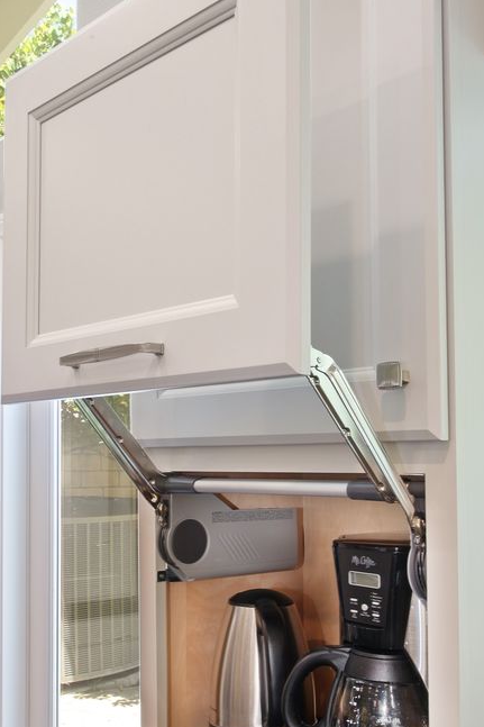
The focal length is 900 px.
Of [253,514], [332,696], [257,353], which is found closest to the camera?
[257,353]

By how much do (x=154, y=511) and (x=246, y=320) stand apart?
0.67 meters

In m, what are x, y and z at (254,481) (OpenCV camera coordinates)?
(0.02, 0.17, 1.26)

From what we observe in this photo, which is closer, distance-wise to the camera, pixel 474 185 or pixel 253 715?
pixel 474 185

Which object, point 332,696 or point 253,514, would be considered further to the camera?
point 253,514

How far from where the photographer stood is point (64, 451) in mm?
2394

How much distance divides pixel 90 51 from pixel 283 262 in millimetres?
464

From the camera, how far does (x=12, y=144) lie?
1232 mm

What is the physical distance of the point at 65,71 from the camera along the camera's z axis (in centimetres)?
114

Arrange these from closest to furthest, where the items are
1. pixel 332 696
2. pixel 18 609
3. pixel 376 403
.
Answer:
pixel 376 403 → pixel 332 696 → pixel 18 609

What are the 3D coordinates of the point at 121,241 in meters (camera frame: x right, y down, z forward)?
(-0.14, -0.14, 1.04)

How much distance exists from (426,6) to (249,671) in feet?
3.13

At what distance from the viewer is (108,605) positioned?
219cm

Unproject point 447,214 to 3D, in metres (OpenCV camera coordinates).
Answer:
(0.22, -0.16, 1.00)

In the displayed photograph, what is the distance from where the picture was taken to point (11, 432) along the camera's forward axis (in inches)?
99.1

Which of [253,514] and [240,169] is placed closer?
[240,169]

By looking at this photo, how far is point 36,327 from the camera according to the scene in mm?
1172

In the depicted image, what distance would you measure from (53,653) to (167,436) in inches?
50.3

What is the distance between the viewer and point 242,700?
1.38m

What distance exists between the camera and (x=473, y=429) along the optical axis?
1.00 m

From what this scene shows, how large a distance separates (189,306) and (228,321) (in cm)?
8

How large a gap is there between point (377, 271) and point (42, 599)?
1734 mm

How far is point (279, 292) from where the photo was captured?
2.67ft
